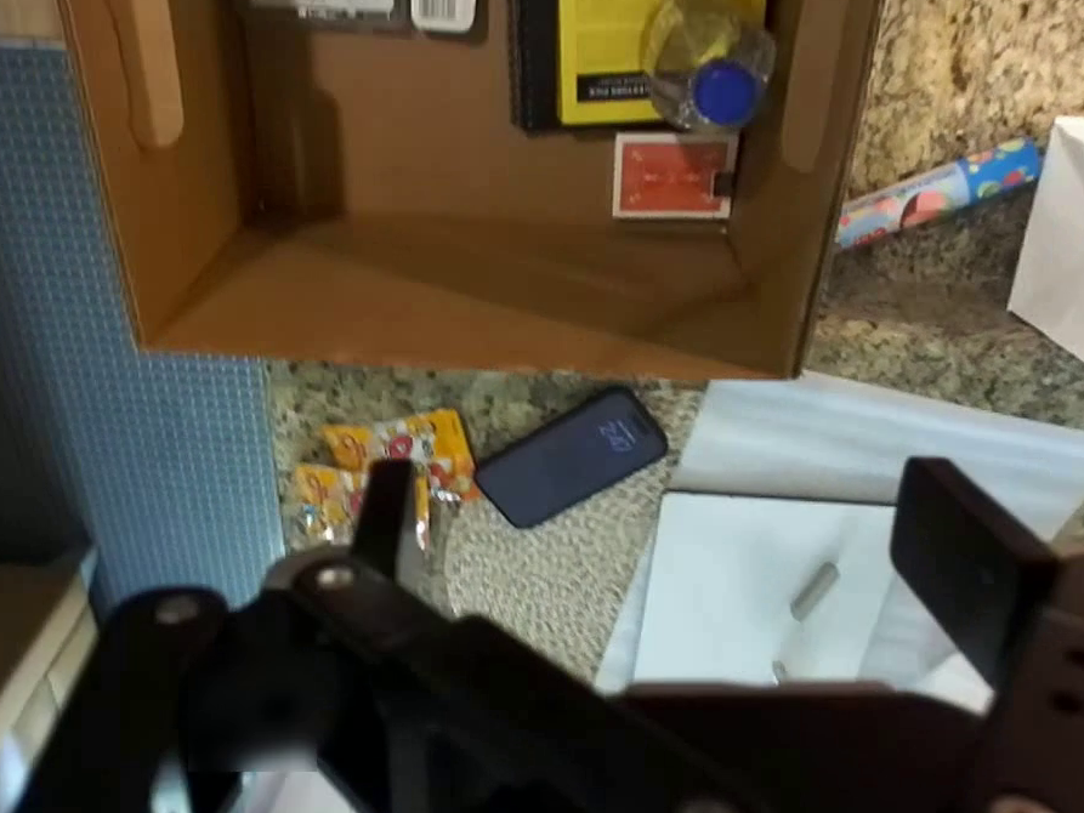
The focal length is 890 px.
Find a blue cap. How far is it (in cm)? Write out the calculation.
Pixel: (728, 89)
Edge pixels: (694, 82), (758, 103)
Size in pixels = sqrt((758 - 694)**2 + (103 - 82)**2) = 67 px
Physical size ~ 3.5 cm
Depth = focal length * physical size / size in pixels = 890 * 3.5 / 67 = 46.5 cm
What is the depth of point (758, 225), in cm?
60.8
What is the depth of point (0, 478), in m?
2.024
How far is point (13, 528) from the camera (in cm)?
209.9
